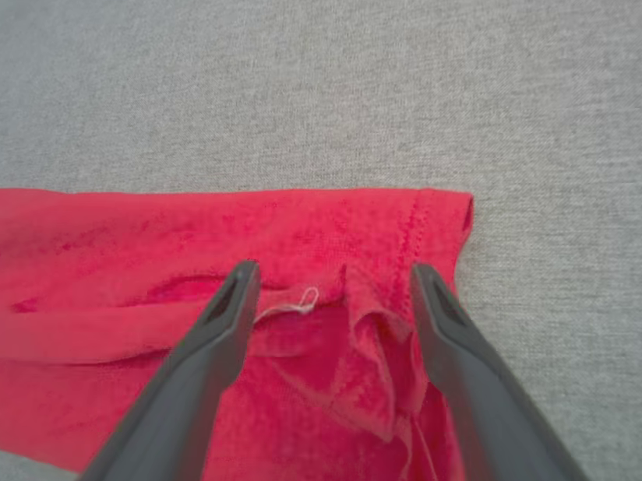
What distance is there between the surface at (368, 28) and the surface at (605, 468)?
0.190 m
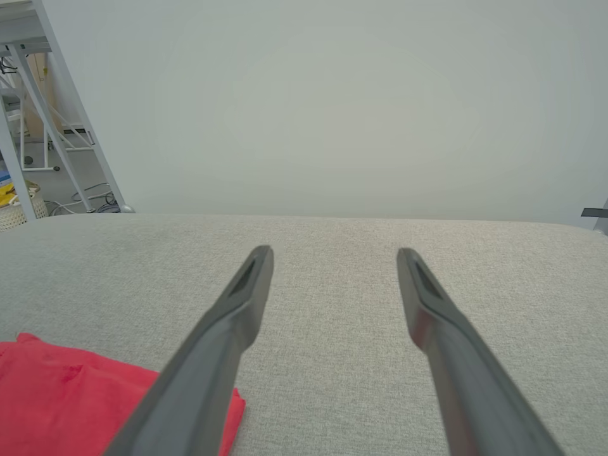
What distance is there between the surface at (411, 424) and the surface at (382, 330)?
0.085 m
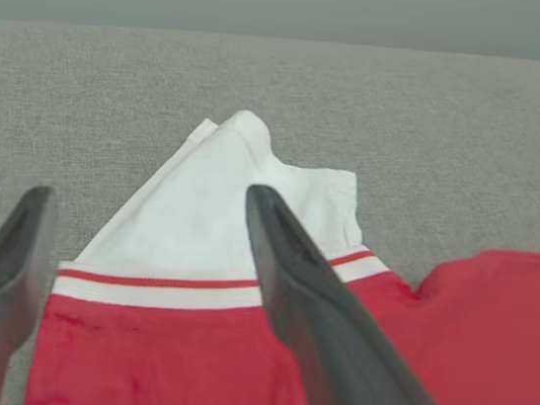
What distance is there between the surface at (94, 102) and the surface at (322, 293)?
0.238 m
